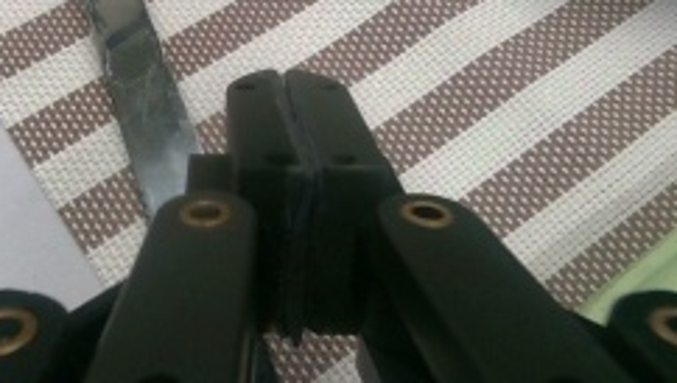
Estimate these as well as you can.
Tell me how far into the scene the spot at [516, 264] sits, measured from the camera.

0.074 m

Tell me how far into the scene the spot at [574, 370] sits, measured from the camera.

0.059 m

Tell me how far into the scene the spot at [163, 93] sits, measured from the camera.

0.127 m

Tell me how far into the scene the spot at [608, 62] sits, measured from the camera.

0.149 m

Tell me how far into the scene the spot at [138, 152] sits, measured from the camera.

0.121 m

